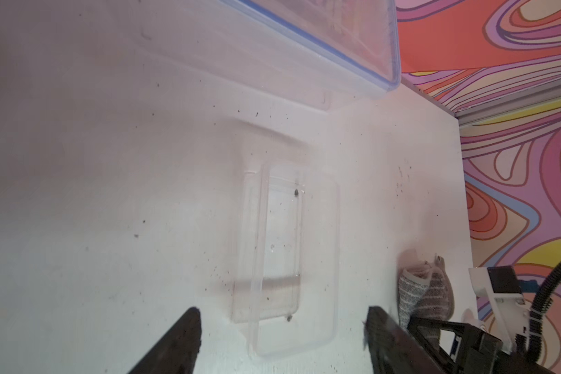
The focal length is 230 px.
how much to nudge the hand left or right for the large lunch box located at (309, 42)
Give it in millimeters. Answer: right by 18
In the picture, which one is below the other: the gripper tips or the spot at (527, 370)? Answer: the spot at (527, 370)
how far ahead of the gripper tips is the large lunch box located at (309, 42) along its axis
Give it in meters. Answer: 0.123
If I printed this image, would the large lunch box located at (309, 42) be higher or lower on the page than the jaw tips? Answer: higher
